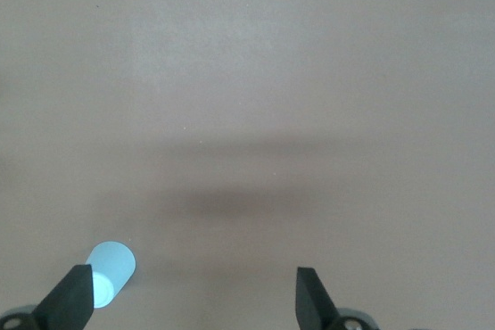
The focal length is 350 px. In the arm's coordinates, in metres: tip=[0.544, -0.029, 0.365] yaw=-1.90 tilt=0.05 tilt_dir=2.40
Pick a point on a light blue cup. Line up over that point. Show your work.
Light blue cup: at (112, 260)
Spot straight below the gripper: (215, 149)
Offset right in the picture ≈ -0.158 m
Offset up in the picture ≈ -0.164 m
Picture right, in the arm's axes = (cos(yaw), sin(yaw)) = (cos(-1.90), sin(-1.90)) = (-0.323, -0.946)
Picture up, in the arm's axes = (-sin(yaw), cos(yaw)) = (0.946, -0.323)
Move = offset right × picture right + offset up × picture up = -0.158 × (-0.323, -0.946) + (-0.164) × (0.946, -0.323) = (-0.104, 0.202) m
Goal = tip + move = (0.544, -0.029) + (-0.104, 0.202) = (0.440, 0.173) m
Length of the move = √((-0.104)² + 0.202²) = 0.227 m
Lined up already (within 0.02 m)? 0.227 ≥ 0.02, so no
